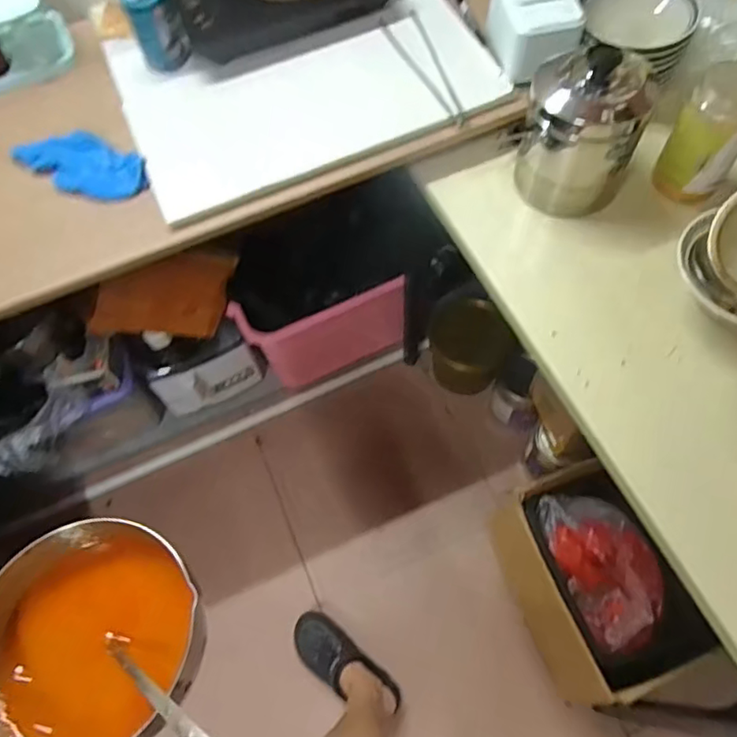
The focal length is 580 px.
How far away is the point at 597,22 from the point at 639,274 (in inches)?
15.71

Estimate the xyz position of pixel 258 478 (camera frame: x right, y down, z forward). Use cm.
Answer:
(-28.9, 28.8, 151.5)

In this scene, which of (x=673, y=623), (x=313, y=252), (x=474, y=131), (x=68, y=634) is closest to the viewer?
(x=68, y=634)

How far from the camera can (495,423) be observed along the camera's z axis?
153.0cm

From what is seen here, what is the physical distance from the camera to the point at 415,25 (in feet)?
3.211

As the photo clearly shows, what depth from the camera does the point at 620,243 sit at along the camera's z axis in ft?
2.885

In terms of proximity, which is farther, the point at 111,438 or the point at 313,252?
the point at 111,438

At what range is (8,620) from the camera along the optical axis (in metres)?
0.533

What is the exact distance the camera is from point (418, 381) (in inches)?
62.60

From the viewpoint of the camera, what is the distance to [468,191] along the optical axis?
907 millimetres

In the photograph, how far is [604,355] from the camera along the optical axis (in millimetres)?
768

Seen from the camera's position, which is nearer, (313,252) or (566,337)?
(566,337)

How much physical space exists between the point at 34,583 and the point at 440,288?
97.6 centimetres

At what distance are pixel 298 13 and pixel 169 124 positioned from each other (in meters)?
0.293

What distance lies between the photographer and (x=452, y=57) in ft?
3.093

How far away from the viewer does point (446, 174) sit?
93.3cm

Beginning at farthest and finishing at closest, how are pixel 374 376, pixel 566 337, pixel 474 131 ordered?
pixel 374 376, pixel 474 131, pixel 566 337

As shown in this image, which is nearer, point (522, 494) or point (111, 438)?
point (522, 494)

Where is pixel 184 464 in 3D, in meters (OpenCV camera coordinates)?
(-0.498, 0.260, 1.558)

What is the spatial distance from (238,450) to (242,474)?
0.069 m

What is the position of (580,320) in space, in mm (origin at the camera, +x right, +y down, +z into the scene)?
(288, -65, 796)

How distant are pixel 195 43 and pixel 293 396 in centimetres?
91.5

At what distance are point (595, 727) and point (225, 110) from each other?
1.444 m
